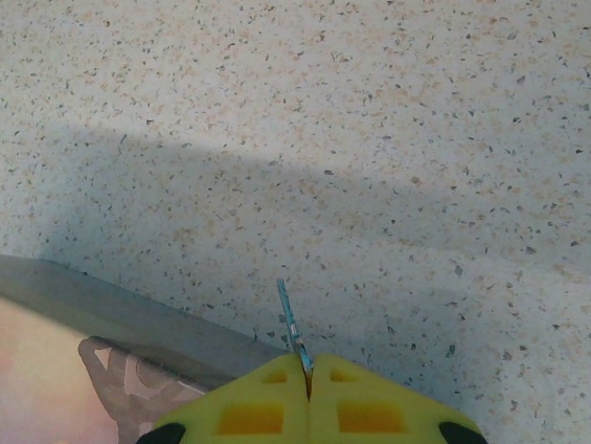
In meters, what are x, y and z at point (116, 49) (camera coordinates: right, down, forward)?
(-0.109, -0.105, 0.251)

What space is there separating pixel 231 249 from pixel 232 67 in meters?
0.10

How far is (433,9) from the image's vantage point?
191 millimetres

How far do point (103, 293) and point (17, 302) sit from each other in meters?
0.06

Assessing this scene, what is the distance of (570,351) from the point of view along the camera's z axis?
14.7 cm

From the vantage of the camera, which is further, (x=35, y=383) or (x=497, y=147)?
(x=497, y=147)

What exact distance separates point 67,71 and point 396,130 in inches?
8.33

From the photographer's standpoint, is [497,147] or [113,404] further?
[497,147]

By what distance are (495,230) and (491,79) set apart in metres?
0.07

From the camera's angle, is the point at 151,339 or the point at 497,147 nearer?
the point at 151,339

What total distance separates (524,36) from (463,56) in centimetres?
2.6

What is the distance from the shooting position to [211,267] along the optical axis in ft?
0.66

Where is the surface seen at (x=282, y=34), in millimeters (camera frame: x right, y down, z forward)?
(-7, -99, 215)

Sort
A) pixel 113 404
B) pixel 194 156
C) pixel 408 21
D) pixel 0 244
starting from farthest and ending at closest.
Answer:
pixel 0 244, pixel 194 156, pixel 408 21, pixel 113 404

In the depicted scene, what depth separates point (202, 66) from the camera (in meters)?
0.23

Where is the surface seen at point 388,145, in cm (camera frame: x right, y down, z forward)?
(4.2, -3.5, 18.5)

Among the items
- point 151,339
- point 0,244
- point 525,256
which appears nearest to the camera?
point 151,339

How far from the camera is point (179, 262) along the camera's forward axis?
20.7cm

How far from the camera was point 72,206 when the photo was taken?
0.24 meters

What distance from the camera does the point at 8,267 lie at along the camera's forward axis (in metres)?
0.17

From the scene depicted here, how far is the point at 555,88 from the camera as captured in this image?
16.7 centimetres

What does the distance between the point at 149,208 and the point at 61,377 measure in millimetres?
118

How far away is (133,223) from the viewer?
22.1cm
